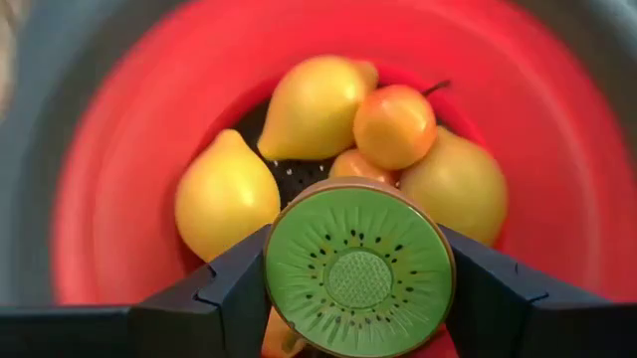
Is the surface at [203, 95] nearer to the camera than the surface at [85, 243], or the other way round? Answer in a sentence.
The nearer one is the surface at [85, 243].

Which would the camera see as farther away: the surface at [344, 285] or the red bowl at pixel [120, 179]? Answer in a sentence.
The red bowl at pixel [120, 179] is further away.

What's the distance between the surface at [109, 67] and the red bowl at pixel [120, 179]? A rough figure will do. Tell me briefly.
Just about 40 mm.

Camera distance of the surface at [404, 138]? A rough figure will do. Answer in a sentence.
It's 119 mm away.

Depth estimate for the surface at [67, 188], please. A rough figure will do. Tell me briefly.
Close to 104 mm.

Give me the direct distance from the surface at [404, 138] to the surface at [67, 188]. A rough figure will do. Tell me briefly.
Close to 116 mm.

What is the true 3D distance from the surface at [85, 243] to the surface at [203, 95]? A rough figure will do. Tell me briefly.
Straight line: 70 mm.

How long would a straight line from the surface at [63, 165] to the surface at [344, 285] be? A rough figure will do. Tell me briefly.
Just about 97 mm.

